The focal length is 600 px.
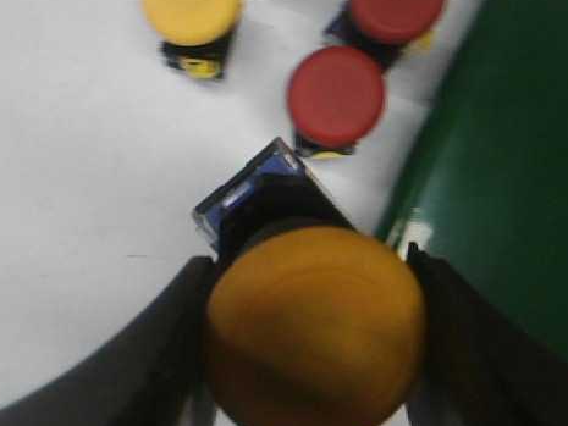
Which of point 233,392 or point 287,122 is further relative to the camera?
point 287,122

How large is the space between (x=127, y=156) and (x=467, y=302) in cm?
22.4

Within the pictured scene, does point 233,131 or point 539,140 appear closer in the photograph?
point 539,140

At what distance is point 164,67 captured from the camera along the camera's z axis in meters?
0.293

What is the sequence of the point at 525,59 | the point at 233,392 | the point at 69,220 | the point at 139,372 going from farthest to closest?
the point at 69,220 > the point at 525,59 > the point at 233,392 > the point at 139,372

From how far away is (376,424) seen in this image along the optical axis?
0.103 m

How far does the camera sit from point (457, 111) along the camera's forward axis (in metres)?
0.227

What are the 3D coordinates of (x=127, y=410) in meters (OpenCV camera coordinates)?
(-0.017, 0.022, 0.070)

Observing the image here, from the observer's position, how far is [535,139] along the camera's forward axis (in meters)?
0.227

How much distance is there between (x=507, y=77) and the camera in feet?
0.742

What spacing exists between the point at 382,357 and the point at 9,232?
24.2 centimetres

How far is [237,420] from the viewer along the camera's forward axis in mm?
102

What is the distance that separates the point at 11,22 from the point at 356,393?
10.56 inches

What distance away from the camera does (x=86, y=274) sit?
29.5cm

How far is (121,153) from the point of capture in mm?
294

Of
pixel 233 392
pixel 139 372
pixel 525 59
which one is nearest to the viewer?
pixel 139 372

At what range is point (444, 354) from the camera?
9.9 centimetres

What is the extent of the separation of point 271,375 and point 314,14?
232mm

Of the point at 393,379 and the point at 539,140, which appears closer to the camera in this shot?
the point at 393,379

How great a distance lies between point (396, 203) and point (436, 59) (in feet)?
0.336

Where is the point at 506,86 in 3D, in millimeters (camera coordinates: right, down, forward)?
(86, -49, 226)

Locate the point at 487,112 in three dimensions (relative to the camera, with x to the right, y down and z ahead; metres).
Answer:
(0.079, -0.039, 0.226)

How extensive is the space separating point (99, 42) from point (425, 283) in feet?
0.764
